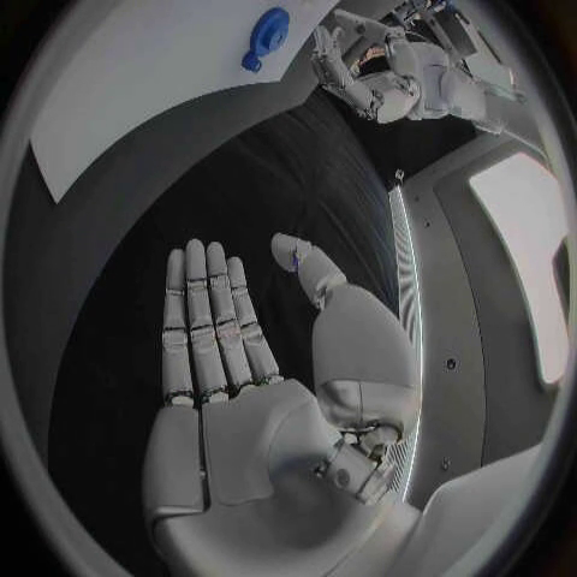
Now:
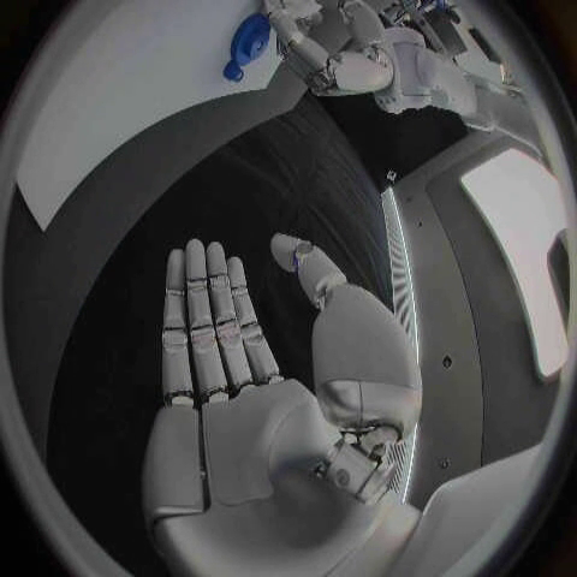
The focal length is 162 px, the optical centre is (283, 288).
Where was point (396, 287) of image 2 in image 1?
[402, 287]
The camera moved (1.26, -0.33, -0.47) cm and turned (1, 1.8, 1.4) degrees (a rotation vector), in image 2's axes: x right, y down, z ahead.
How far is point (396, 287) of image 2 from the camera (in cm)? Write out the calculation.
Same point in image 1: (402, 287)
Lens distortion: too large to triangulate
Estimated depth ≈ 166.5 cm
